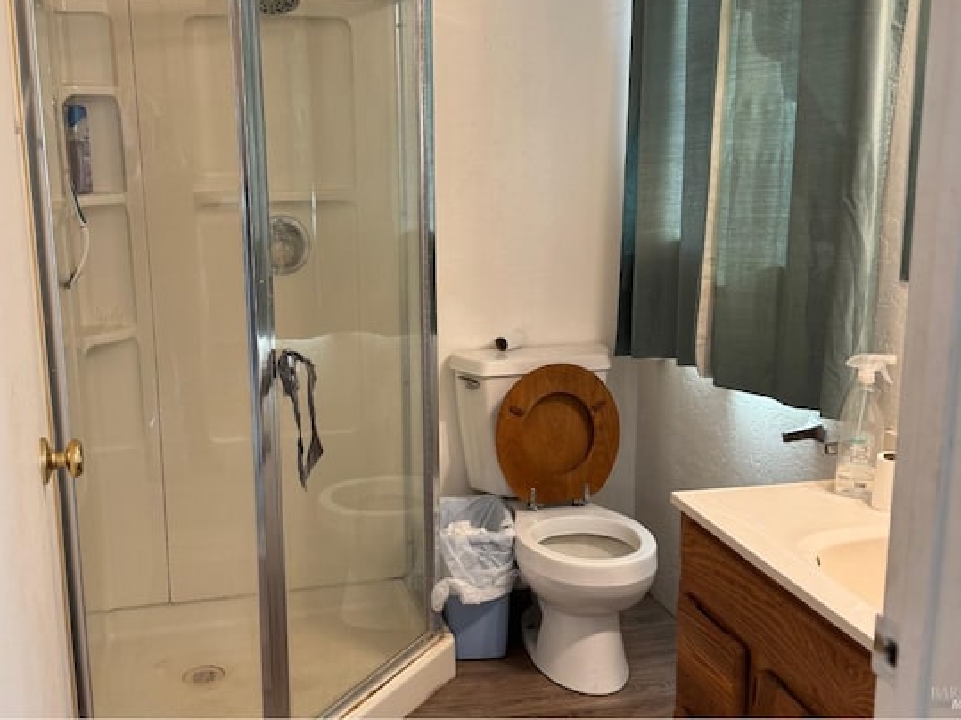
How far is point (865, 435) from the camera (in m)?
1.585
